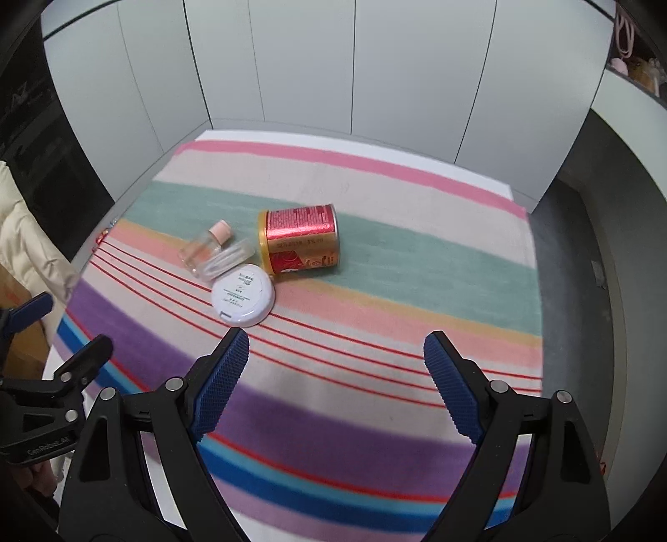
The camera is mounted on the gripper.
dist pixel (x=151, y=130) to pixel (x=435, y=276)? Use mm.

The distance is about 1385 mm.

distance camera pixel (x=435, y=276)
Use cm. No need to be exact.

Around 23 cm.

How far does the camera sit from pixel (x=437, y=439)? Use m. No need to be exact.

Its depth is about 0.15 m.

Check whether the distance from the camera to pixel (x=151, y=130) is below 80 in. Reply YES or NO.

YES

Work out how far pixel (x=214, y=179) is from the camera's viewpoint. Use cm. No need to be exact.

Roughly 31 cm.

